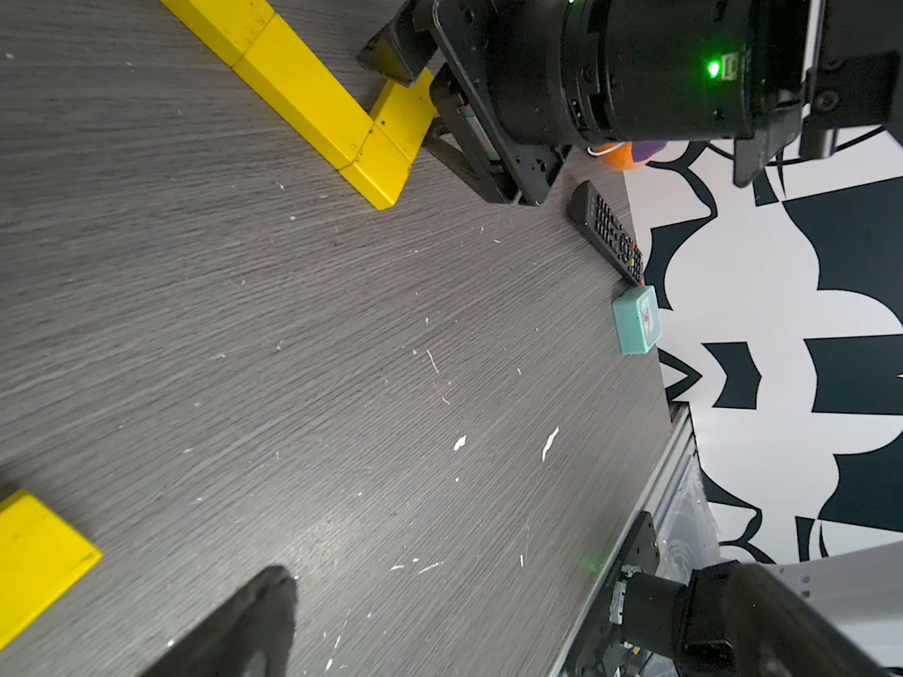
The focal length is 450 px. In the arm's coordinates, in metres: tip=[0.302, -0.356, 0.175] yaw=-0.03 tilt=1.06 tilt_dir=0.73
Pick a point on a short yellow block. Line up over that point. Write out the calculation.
Short yellow block: pixel (282, 67)
Spot straight below the gripper: (207, 511)
Offset right in the image ≈ 0.004 m
Offset up in the image ≈ 0.185 m
Image right, in the arm's axes = (cos(yaw), sin(yaw)) = (cos(-0.03), sin(-0.03)) = (1.000, -0.030)
Image up, in the arm's axes = (-sin(yaw), cos(yaw)) = (0.030, 1.000)
Move = offset right × image right + offset up × image up = 0.004 × (1.000, -0.030) + 0.185 × (0.030, 1.000) = (0.010, 0.185) m
Goal = tip + move = (0.302, -0.356) + (0.010, 0.185) = (0.312, -0.171) m
Length of the move = √(0.010² + 0.185²) = 0.185 m
Lined up already (within 0.02 m)? 0.185 ≥ 0.02, so no
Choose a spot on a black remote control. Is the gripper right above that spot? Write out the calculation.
Black remote control: pixel (588, 210)
Spot straight below the gripper: (207, 511)
Offset right in the image ≈ 0.294 m
Offset up in the image ≈ 0.222 m
Image right, in the arm's axes = (cos(yaw), sin(yaw)) = (cos(-0.03), sin(-0.03)) = (1.000, -0.030)
Image up, in the arm's axes = (-sin(yaw), cos(yaw)) = (0.030, 1.000)
Move = offset right × image right + offset up × image up = 0.294 × (1.000, -0.030) + 0.222 × (0.030, 1.000) = (0.301, 0.213) m
Goal = tip + move = (0.302, -0.356) + (0.301, 0.213) = (0.603, -0.143) m
Length of the move = √(0.301² + 0.213²) = 0.369 m
Lined up (within 0.02 m)? 0.369 ≥ 0.02, so no
